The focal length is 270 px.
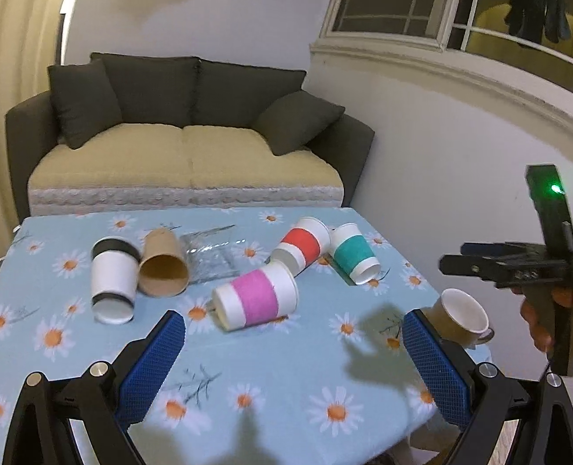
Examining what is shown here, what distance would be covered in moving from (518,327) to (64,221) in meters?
1.111

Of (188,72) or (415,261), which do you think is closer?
(415,261)

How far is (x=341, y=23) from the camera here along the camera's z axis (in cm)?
108.8

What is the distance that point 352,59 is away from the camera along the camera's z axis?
1056mm

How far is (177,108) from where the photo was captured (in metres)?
1.086

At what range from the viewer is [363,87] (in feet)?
3.333

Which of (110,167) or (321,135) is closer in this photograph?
(110,167)

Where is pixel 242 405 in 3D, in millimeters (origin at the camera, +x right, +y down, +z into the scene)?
(-48, 180, 241)

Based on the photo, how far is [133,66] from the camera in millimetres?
883

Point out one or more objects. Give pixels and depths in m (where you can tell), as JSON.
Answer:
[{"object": "pink-banded cup", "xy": [255, 295], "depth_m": 0.307}, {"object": "beige mug", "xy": [461, 317]}, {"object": "teal-banded cup", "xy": [354, 253], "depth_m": 0.440}, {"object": "red-banded cup", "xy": [303, 245], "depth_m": 0.418}, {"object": "brown cup", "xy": [162, 268], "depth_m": 0.354}, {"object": "table", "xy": [293, 435], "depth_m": 0.221}]

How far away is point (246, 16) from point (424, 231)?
1330mm

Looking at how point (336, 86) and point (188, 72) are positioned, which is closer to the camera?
point (188, 72)

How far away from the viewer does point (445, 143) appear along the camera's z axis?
716mm

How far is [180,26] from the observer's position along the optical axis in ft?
3.225

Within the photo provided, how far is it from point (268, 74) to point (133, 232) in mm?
1072

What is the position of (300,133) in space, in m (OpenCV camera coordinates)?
(0.054, -0.393, 1.029)

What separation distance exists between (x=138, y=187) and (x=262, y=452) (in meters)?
0.754

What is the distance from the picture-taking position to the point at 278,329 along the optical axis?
0.339 m
